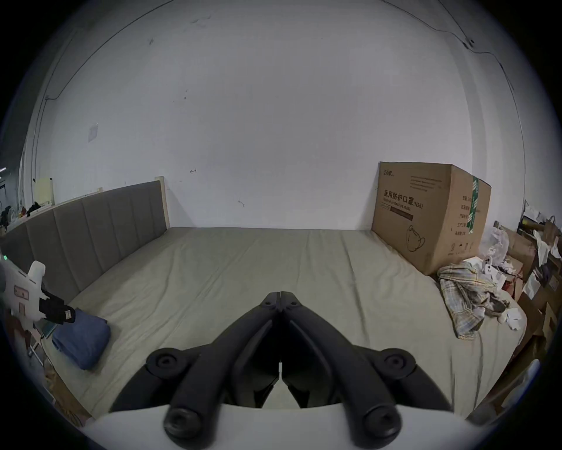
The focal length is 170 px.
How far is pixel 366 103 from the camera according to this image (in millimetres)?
824

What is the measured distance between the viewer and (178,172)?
3.166ft

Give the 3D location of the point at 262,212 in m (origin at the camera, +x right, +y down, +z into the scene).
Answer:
(-0.121, -0.083, 1.069)

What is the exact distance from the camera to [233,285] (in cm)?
52.6

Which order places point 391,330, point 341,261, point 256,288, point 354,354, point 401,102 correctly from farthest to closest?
point 401,102 > point 341,261 > point 256,288 > point 391,330 > point 354,354

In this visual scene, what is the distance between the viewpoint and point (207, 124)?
0.87m

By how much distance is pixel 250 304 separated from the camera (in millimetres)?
446

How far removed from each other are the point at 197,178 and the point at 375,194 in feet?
4.00

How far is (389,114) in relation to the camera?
32.99 inches

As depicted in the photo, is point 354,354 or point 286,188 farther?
point 286,188

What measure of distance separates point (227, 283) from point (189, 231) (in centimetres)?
63.1

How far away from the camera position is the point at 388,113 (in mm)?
836

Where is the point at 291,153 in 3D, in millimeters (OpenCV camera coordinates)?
(68, -438, 952)

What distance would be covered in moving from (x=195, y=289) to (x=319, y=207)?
0.86m

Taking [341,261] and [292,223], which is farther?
[292,223]

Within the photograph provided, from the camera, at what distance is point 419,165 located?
595 millimetres

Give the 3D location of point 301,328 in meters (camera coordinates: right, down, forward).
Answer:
(0.010, 0.050, 0.070)

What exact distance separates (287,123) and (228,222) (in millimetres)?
744

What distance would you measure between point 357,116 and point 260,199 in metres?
0.86

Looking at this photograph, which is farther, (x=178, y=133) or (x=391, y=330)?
(x=178, y=133)

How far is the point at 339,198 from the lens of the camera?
1048mm

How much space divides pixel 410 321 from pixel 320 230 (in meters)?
0.78

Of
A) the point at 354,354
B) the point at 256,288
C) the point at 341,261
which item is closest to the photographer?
the point at 354,354
